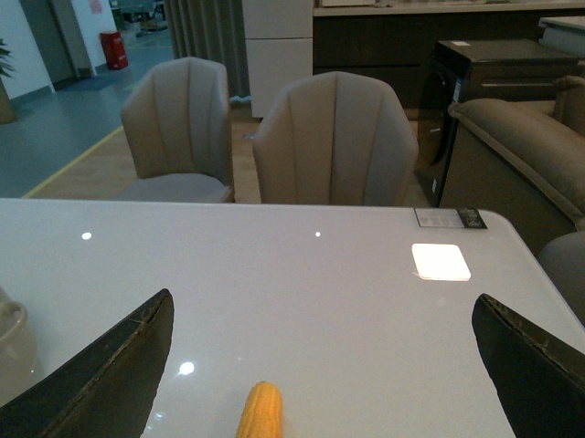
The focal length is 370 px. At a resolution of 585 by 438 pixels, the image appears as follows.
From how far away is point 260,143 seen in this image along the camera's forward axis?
100.6cm

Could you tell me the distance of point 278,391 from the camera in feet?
1.321

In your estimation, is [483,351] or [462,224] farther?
[462,224]

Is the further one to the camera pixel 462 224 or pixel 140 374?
pixel 462 224

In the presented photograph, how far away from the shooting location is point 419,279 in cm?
62.3

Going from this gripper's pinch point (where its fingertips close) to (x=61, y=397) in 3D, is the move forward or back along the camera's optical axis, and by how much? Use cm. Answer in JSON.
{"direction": "back", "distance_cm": 3.8}

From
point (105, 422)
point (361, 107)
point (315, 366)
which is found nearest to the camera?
point (105, 422)

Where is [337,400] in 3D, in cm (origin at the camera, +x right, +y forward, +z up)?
(5.4, 43.3, -21.2)

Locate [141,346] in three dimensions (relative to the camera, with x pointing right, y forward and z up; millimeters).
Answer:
(-34, 80, -27)

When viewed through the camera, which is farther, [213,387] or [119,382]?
[213,387]

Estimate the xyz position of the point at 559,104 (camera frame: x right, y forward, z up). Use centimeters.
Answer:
(110.6, 149.2, 49.3)

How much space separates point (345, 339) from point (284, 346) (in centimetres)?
8.7

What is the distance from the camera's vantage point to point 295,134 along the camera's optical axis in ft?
3.413

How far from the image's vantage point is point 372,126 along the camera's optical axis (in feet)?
3.340

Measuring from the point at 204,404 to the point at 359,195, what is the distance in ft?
2.598

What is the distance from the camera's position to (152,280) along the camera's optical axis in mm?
625

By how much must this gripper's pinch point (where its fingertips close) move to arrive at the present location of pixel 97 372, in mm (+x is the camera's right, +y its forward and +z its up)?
(-45, -32, -6)

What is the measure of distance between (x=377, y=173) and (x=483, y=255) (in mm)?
434

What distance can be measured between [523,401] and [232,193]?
1466 mm

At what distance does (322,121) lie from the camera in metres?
1.039

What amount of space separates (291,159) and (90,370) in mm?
1014

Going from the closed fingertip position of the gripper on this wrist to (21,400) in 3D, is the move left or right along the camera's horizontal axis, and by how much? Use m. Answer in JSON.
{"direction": "left", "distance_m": 0.055}

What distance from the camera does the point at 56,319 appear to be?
54.5 centimetres

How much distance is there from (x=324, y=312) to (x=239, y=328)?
0.429 feet

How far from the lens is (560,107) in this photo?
148.7 cm

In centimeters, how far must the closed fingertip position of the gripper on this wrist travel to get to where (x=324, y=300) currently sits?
49.3

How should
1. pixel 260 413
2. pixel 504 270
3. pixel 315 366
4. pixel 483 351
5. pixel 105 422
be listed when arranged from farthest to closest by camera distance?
pixel 504 270 > pixel 315 366 > pixel 260 413 > pixel 483 351 > pixel 105 422
